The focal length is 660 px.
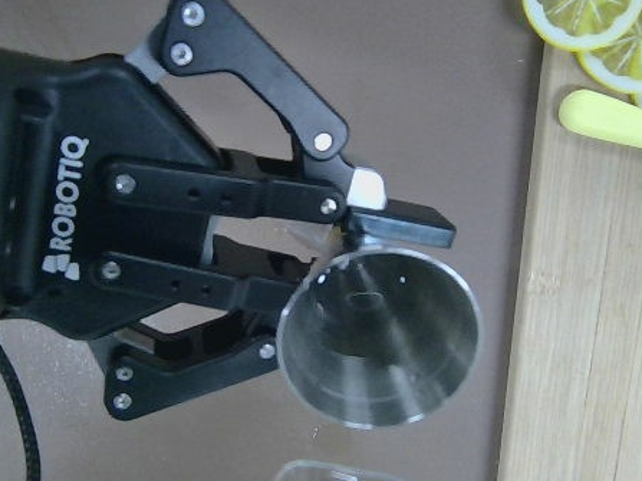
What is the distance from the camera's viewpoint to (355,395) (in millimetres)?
177

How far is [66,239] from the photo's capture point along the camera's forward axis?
17.2 centimetres

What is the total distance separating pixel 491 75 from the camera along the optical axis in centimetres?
37.9

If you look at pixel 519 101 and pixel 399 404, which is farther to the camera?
pixel 519 101

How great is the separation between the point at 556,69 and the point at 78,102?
0.909ft

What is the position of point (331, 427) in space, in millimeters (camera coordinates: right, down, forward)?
(6, 120, 421)

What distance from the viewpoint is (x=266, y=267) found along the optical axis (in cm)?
19.2

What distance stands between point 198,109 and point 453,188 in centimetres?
15.6

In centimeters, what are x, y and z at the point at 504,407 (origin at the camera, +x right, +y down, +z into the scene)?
(11.2, 10.2, 40.8)

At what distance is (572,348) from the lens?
387mm

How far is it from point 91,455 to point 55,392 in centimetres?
5.0

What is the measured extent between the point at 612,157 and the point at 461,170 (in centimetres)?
7.8

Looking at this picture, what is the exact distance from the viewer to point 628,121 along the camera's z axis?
13.92 inches

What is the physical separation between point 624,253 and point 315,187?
0.258 m

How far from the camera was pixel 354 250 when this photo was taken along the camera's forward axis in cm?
17.4

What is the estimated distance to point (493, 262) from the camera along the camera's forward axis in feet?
1.302

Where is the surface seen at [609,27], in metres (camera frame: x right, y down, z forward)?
(0.144, -0.106, 0.346)

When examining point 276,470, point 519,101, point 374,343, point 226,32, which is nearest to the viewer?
point 226,32

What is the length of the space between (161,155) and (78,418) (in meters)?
0.321

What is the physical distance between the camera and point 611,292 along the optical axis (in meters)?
0.380

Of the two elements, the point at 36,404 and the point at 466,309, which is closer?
the point at 466,309

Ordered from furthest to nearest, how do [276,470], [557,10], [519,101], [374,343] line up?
[276,470] → [519,101] → [557,10] → [374,343]
